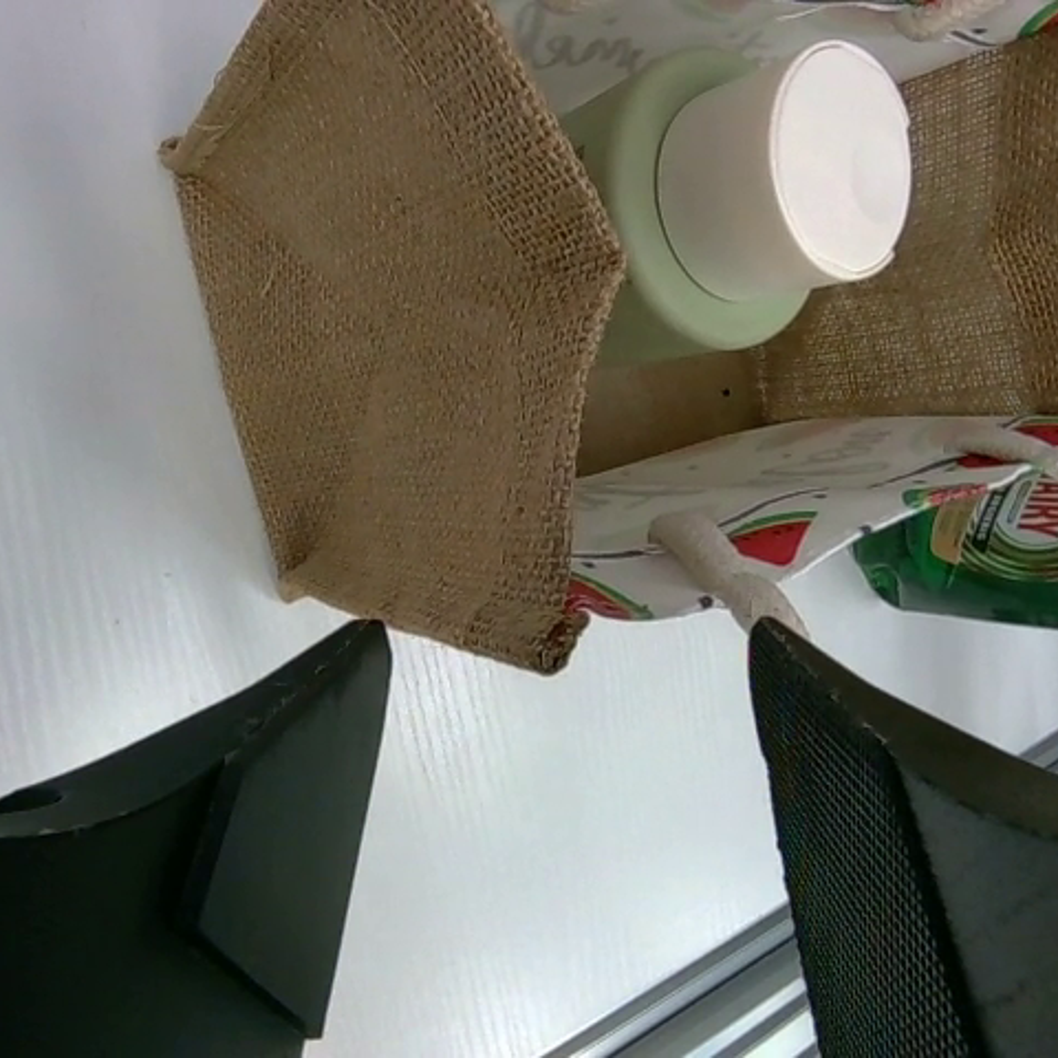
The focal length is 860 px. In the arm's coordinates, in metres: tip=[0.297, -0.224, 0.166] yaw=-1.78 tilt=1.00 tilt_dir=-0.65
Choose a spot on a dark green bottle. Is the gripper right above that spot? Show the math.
Dark green bottle: pixel (1017, 556)
Going straight down, the gripper lands at: (307, 589)
Error right in the image ≈ 0.283 m
Error up in the image ≈ 0.005 m
Image right, in the arm's axes = (cos(yaw), sin(yaw)) = (cos(-1.78), sin(-1.78)) = (-0.208, -0.978)
Image up, in the arm's axes = (-sin(yaw), cos(yaw)) = (0.978, -0.208)
Move = error right × image right + error up × image up = 0.283 × (-0.208, -0.978) + 0.005 × (0.978, -0.208) = (-0.054, -0.278) m
New position = tip + move = (0.297, -0.224) + (-0.054, -0.278) = (0.243, -0.502) m
Length of the move = √((-0.054)² + (-0.278)²) = 0.283 m
Lined up (within 0.02 m)? 0.283 ≥ 0.02, so no
